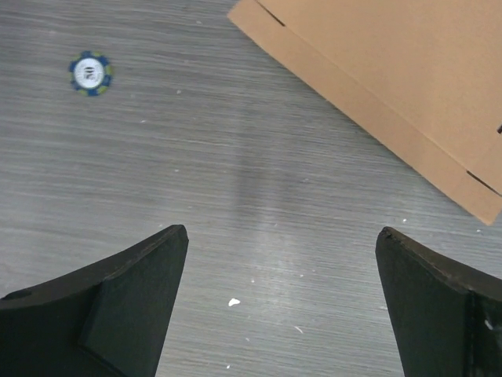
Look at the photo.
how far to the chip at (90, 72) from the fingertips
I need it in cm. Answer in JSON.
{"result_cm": 26.6}
